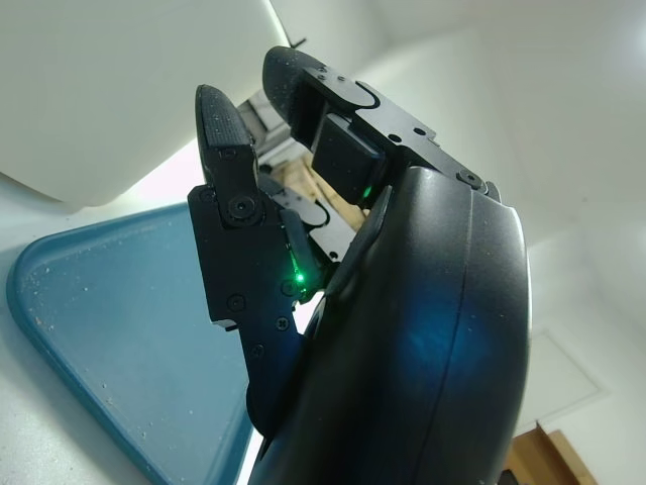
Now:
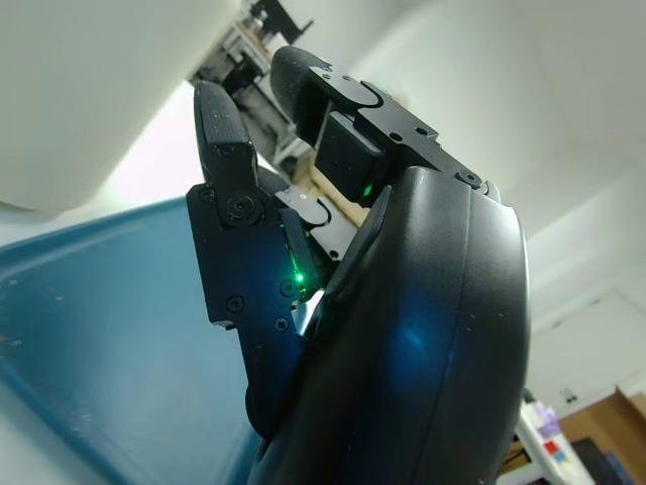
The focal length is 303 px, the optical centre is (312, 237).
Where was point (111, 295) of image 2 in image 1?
[127, 290]
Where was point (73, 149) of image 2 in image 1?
[121, 155]
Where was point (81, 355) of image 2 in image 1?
[103, 343]
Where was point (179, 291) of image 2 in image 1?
[181, 293]
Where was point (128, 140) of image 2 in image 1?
[169, 155]
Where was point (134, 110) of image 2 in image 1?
[184, 132]
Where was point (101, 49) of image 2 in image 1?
[175, 81]
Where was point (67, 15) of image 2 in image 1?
[155, 51]
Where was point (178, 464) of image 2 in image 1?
[178, 451]
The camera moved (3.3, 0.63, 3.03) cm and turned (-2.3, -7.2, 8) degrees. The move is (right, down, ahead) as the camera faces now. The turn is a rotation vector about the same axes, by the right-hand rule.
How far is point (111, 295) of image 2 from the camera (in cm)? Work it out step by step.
Match in image 1: (127, 290)
Lens distortion: small
Without the rotation = (127, 290) rotated by (2.3, 7.2, -8) degrees = (184, 296)
Shift in x = 184 - 111 = 73 px
Pixels from centre = 184 - 312 = -128 px
Depth = (focal length * move right - pixels from centre * move ahead) / shift = (303 * 3.3 - (-128) * 3.03) / 73 = (999.9 - (-387.84)) / 73 = 1387.74 / 73 = 19.0 cm
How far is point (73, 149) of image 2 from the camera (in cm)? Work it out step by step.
Match in image 1: (121, 155)
Lens distortion: small
Without the rotation = (121, 155) rotated by (2.3, 7.2, -8) degrees = (159, 171)
Shift in x = 159 - 73 = 86 px
Pixels from centre = 159 - 312 = -153 px
Depth = (focal length * move right - pixels from centre * move ahead) / shift = (303 * 3.3 - (-153) * 3.03) / 86 = (999.9 - (-463.59)) / 86 = 1463.49 / 86 = 17.0 cm
